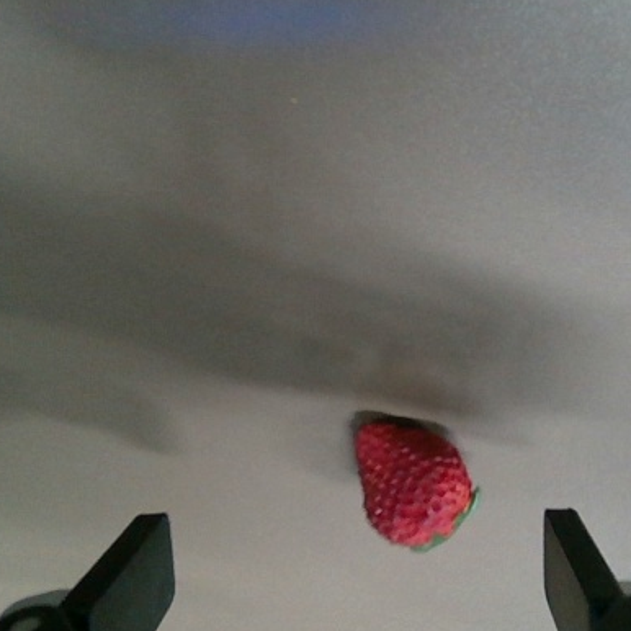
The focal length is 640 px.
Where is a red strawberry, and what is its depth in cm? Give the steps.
Location: (420, 494)
Endpoints: (383, 419), (439, 543)
Size in pixels = √((439 - 383)² + (543 - 419)²) = 136 px
Real size ≈ 3.7 cm
Depth = focal length · real size / size in pixels = 640 · 3.7 / 136 = 17.4 cm
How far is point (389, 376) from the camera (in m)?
0.176
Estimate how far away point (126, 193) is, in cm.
14.1
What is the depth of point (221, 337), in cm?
16.5
